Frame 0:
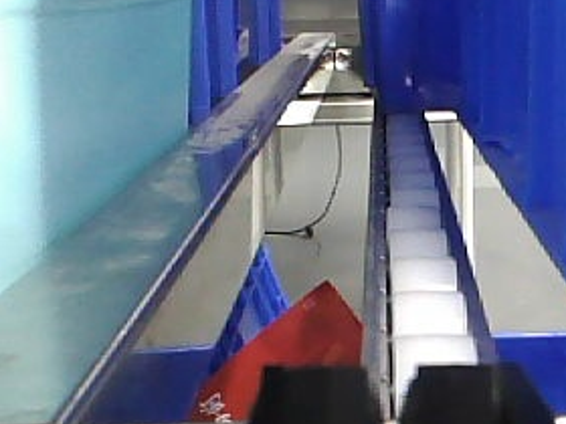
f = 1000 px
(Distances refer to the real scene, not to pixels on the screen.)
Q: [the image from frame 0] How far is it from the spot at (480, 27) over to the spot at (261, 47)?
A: 33.7 centimetres
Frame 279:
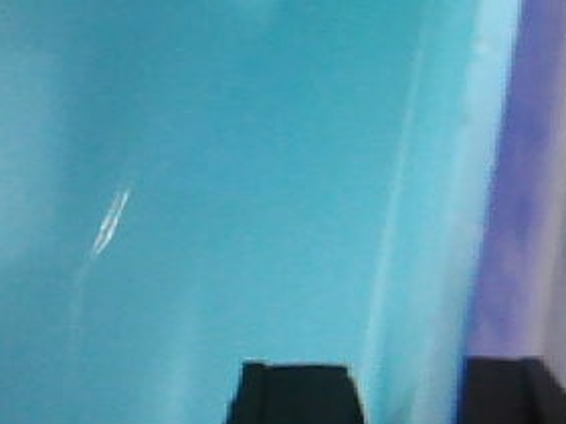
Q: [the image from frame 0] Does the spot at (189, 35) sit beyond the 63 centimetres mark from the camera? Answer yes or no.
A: No
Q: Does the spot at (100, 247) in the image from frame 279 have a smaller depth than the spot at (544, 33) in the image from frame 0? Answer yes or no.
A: Yes
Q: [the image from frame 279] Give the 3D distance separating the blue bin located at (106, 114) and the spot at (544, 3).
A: 10.8 centimetres
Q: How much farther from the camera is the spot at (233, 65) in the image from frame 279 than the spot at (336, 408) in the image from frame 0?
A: 11.6 centimetres
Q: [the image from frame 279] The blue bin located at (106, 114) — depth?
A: 21.5 centimetres
